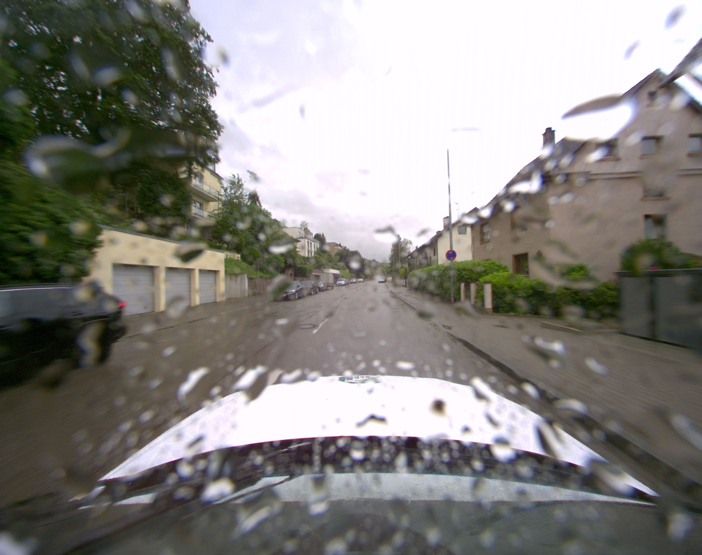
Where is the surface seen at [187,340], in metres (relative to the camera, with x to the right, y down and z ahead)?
(-4.84, 1.82, 7.53)

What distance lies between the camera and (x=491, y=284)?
10985 millimetres

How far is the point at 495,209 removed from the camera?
62.6ft

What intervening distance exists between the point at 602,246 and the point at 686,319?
1091cm

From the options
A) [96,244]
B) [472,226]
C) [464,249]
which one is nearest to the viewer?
[96,244]

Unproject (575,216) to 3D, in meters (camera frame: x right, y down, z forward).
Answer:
(11.02, -2.93, 13.16)

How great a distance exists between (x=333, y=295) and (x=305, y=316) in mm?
11988

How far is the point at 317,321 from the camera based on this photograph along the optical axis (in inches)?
361

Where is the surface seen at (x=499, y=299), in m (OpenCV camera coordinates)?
(5.85, 0.96, 10.67)

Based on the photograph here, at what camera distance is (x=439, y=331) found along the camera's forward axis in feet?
23.6

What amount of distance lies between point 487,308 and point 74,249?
14.6 m

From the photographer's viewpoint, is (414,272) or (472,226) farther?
(414,272)

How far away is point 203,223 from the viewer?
106 feet

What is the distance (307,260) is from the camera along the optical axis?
234 ft

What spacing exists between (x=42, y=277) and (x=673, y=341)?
15.2m

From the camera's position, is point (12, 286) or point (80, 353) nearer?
point (80, 353)

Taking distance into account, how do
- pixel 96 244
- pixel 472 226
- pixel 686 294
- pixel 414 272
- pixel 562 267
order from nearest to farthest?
pixel 686 294, pixel 96 244, pixel 562 267, pixel 472 226, pixel 414 272

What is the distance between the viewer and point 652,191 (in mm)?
13137

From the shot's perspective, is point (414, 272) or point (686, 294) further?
point (414, 272)

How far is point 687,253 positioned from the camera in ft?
33.8

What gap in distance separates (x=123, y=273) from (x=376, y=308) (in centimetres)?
1146

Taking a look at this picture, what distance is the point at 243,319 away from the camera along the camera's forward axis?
11.0 m

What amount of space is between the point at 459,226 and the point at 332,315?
37.2 metres
